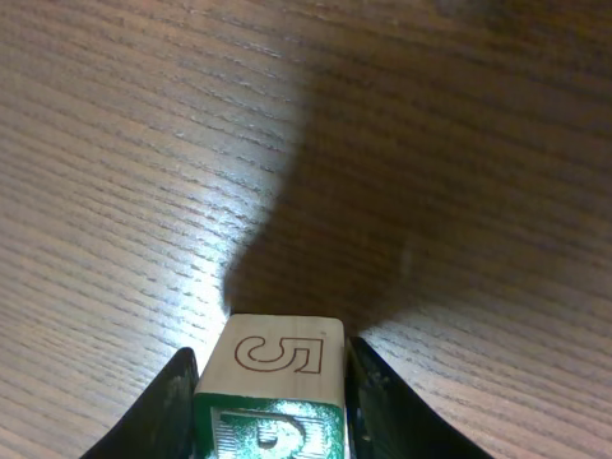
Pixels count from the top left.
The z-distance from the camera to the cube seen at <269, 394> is 8 cm.
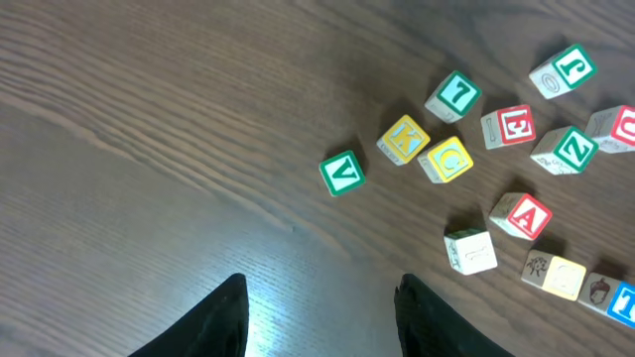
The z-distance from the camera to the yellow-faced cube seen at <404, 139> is 27 cm.
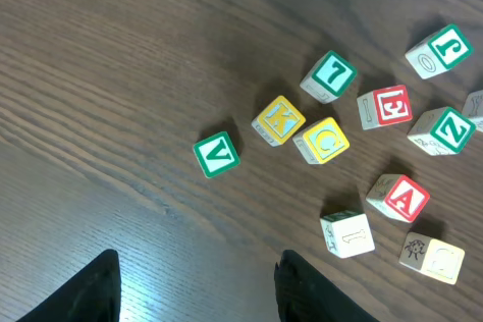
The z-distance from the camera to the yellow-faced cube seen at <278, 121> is 27 cm.
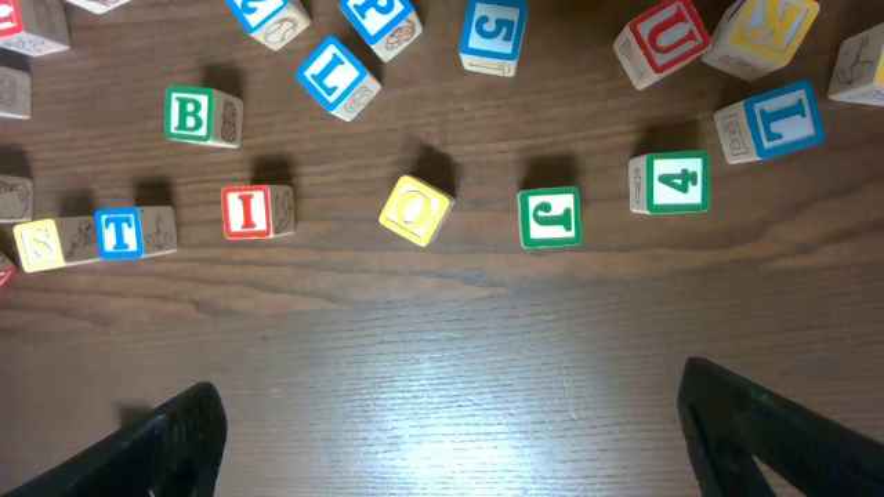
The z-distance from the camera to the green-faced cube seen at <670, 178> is 22 cm.
